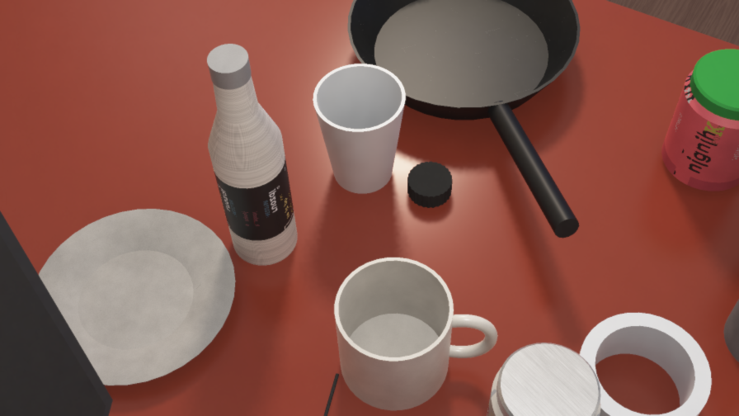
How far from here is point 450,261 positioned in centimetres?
83.3

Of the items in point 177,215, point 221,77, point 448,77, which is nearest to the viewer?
point 221,77

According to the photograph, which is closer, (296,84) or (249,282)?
(249,282)

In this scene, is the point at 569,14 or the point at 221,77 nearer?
the point at 221,77

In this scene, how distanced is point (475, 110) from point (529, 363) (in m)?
0.309

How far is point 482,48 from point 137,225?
0.409m

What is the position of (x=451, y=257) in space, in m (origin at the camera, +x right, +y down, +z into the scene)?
(0.075, 0.045, 0.835)

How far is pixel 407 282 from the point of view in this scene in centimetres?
75.4

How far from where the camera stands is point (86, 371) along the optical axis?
1.816 feet

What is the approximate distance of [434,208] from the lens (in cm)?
86.9

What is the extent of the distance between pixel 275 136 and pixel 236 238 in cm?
12.6

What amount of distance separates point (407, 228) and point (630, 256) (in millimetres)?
204

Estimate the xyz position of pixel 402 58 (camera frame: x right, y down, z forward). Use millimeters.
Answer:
(36, -160, 982)

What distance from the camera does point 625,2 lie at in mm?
2116

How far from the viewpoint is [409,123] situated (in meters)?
0.932

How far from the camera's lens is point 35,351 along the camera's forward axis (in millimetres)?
479

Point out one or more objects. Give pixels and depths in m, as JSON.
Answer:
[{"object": "plate", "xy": [142, 291], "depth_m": 0.818}, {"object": "cap", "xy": [430, 184], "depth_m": 0.863}, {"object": "pan", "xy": [476, 67], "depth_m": 0.971}]

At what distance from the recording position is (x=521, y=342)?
0.783 metres
